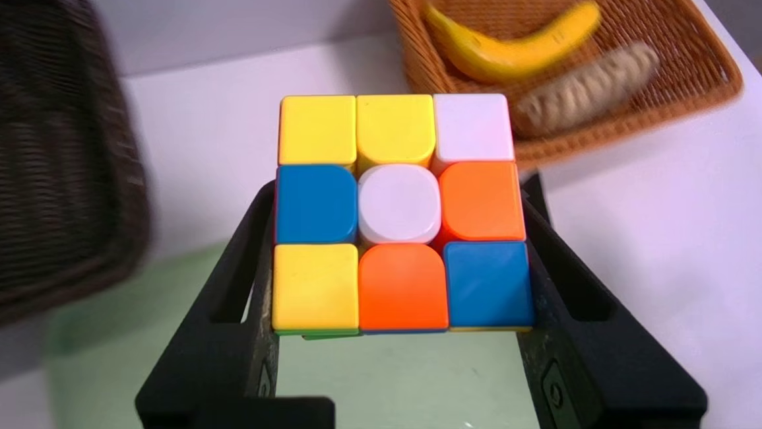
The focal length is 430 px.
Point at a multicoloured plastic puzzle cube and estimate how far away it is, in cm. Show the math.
Pixel: (400, 204)
Edges: (276, 216), (522, 213)
Apparent size = √((522 - 276)² + (216 - 213)²) = 246 px
Physical size ≈ 5.7 cm
Distance from the camera = focal length × physical size / apparent size = 430 × 5.7 / 246 = 10.0 cm
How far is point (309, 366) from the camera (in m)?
0.301
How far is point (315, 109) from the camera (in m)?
0.105
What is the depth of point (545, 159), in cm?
29.6
